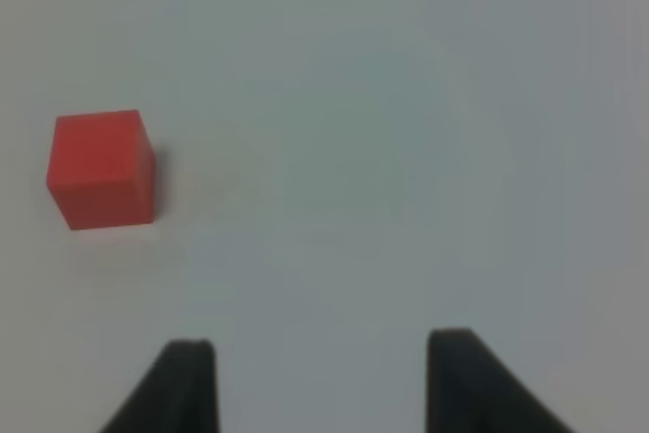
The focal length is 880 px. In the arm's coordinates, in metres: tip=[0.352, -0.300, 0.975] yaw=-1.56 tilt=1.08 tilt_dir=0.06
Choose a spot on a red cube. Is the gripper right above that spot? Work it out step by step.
Red cube: pixel (100, 173)
Going straight down, the gripper lands: below the picture
Error right in the picture ≈ -0.095 m
Error up in the picture ≈ 0.181 m
Picture right, in the arm's axes = (cos(yaw), sin(yaw)) = (cos(-1.56), sin(-1.56)) = (0.011, -1.000)
Picture up, in the arm's axes = (-sin(yaw), cos(yaw)) = (1.000, 0.011)
Move = error right × picture right + error up × picture up = -0.095 × (0.011, -1.000) + 0.181 × (1.000, 0.011) = (0.180, 0.097) m
New position = tip + move = (0.352, -0.300) + (0.180, 0.097) = (0.532, -0.203) m
Length of the move = √(0.180² + 0.097²) = 0.204 m
Lined up (within 0.02 m)? 0.204 ≥ 0.02, so no
